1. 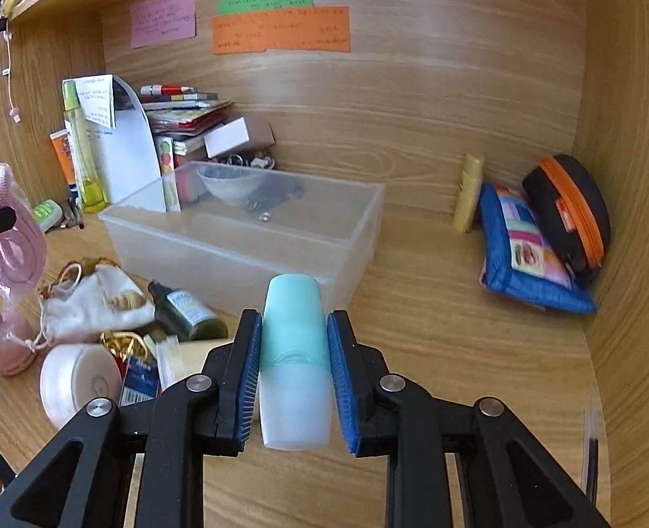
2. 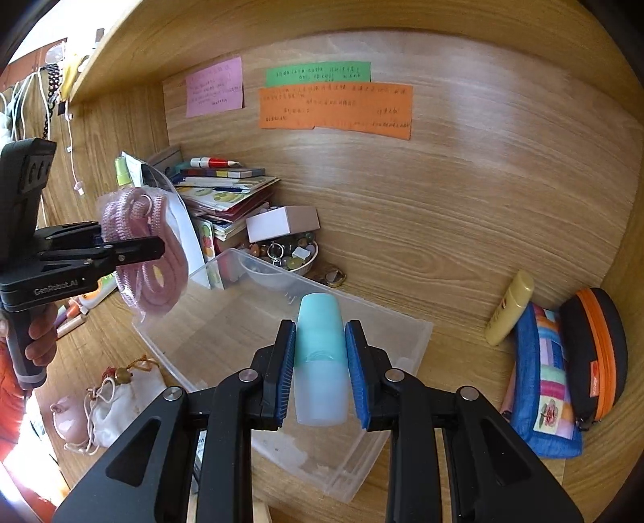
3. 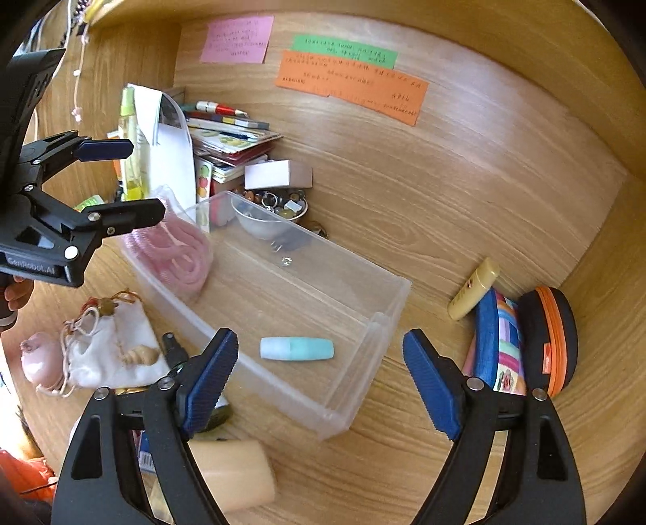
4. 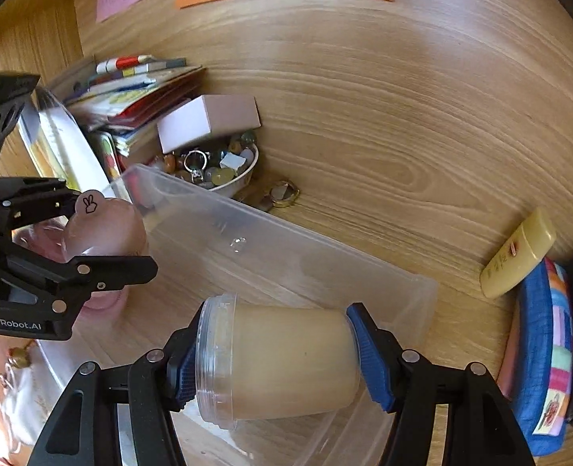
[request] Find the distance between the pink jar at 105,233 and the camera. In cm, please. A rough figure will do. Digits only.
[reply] 11
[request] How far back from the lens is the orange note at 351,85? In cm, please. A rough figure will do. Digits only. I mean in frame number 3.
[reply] 26
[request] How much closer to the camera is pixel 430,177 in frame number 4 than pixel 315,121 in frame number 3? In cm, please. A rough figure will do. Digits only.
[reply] 12
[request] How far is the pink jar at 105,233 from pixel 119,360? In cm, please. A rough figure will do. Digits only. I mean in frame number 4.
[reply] 11
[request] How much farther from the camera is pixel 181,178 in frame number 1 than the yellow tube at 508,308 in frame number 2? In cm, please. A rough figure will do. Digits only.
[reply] 17
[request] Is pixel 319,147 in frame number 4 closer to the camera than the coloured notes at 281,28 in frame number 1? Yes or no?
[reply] Yes.
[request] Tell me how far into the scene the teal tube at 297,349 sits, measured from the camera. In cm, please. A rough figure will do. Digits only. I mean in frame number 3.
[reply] 23
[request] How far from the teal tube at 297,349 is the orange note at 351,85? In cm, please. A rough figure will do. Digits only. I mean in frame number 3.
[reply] 32
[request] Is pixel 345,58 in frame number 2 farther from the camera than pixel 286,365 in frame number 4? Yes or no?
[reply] Yes.
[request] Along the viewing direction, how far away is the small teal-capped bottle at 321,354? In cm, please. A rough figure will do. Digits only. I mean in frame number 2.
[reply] 10
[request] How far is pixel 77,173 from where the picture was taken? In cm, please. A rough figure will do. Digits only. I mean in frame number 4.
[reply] 24
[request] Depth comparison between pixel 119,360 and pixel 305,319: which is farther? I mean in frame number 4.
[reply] pixel 119,360
